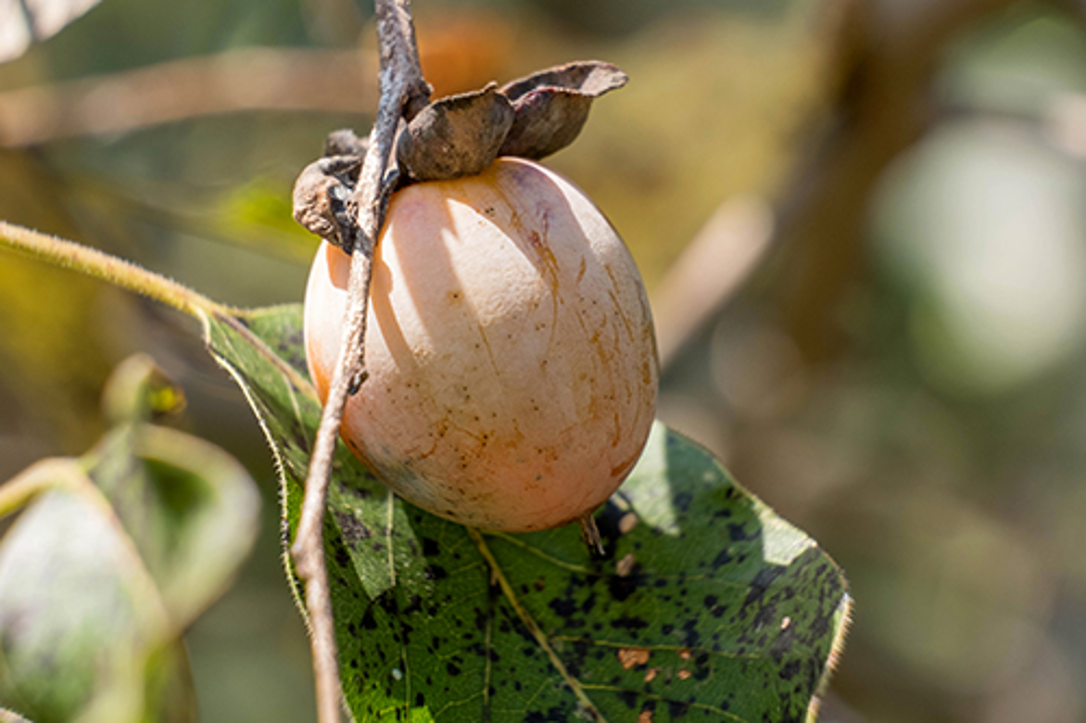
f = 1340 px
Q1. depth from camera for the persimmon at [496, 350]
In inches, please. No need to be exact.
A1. 5 inches

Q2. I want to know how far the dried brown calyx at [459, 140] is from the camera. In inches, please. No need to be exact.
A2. 5 inches

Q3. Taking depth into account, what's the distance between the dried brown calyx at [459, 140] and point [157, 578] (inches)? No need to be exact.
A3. 3 inches

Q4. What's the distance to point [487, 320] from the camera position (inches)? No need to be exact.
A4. 5 inches

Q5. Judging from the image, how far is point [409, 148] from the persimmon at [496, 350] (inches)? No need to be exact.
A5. 1 inch

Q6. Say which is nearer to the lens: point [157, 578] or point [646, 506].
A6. point [646, 506]

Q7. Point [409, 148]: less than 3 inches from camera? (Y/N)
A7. N

